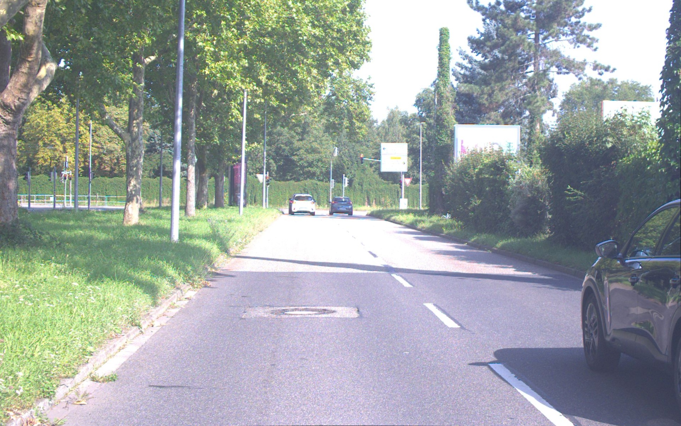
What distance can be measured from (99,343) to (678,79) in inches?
476

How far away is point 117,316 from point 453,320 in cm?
452

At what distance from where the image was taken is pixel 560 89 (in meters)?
74.3

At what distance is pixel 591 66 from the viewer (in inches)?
2992

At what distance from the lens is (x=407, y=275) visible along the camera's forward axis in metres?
22.9

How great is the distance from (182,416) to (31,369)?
1159 millimetres

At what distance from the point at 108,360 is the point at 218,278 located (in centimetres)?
1119

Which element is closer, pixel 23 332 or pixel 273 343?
pixel 23 332

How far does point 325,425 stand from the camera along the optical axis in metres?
8.17

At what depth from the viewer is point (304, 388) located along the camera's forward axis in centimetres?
953

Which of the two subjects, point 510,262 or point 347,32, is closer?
point 510,262

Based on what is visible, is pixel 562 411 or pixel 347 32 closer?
pixel 562 411

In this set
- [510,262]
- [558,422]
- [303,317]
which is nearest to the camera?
[558,422]

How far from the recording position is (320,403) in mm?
8989

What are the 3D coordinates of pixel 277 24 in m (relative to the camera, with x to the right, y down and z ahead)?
(-1.91, -5.80, 38.63)

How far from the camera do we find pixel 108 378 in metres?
9.95

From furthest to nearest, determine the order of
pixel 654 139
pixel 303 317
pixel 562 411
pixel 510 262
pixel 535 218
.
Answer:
pixel 535 218 → pixel 510 262 → pixel 654 139 → pixel 303 317 → pixel 562 411

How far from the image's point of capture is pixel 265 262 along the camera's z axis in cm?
2644

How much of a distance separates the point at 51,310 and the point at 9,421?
442 centimetres

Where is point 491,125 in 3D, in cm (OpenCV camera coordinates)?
(883, -477, 7012)

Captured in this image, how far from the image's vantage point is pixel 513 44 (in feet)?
242

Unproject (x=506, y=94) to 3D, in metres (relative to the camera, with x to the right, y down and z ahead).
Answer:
(10.08, -6.77, 72.76)

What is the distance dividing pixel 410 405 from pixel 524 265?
59.5 feet
